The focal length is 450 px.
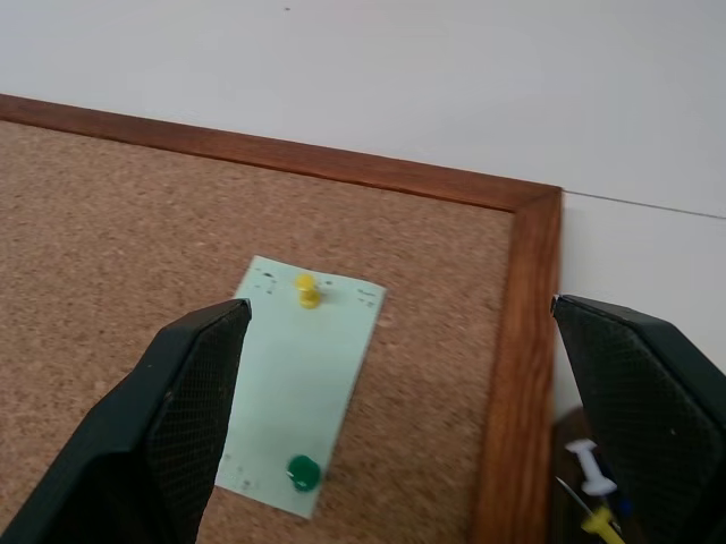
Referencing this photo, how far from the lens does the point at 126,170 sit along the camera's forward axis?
19.6 cm

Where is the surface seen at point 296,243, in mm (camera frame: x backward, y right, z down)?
(-167, -22, -11)

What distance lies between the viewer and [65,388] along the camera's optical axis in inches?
5.37

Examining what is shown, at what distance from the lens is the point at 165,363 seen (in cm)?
6.8

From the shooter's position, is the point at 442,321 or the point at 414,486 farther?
the point at 442,321

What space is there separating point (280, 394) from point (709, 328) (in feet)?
0.48

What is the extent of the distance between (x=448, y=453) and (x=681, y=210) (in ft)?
0.49

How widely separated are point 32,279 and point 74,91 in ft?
0.49

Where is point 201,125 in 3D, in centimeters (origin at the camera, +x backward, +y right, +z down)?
(-23.0, -8.0, -7.7)

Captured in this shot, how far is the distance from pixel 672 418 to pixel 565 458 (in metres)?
0.06

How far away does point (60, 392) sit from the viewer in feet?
0.45

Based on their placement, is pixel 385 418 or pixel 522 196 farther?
pixel 522 196

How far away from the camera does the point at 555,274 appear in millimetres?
151

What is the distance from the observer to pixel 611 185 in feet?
0.64

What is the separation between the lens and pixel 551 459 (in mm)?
119

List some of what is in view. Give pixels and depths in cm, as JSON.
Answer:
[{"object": "white pushpin", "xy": [587, 459], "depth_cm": 11.7}, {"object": "green note", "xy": [301, 387], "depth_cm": 13.4}, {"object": "dark tray", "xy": [566, 516], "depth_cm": 11.1}]

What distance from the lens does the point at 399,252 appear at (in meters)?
0.16

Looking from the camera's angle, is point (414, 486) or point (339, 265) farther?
point (339, 265)
